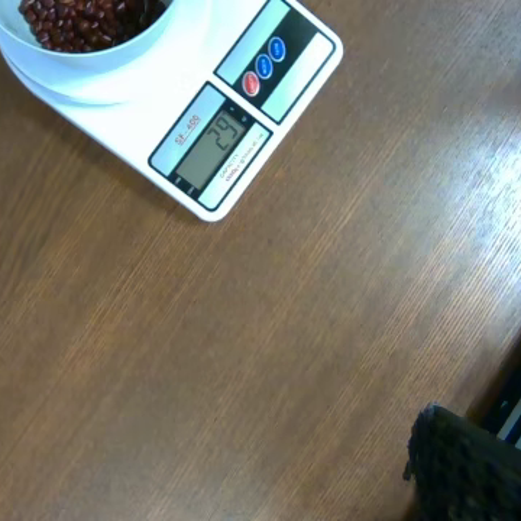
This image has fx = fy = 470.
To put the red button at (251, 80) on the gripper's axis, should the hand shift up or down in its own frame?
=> up
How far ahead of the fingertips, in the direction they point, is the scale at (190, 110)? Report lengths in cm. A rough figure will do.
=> 25 centimeters
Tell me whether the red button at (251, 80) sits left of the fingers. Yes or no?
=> no
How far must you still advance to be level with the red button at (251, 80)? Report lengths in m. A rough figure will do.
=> 0.26 meters
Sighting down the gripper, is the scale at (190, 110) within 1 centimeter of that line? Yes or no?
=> no
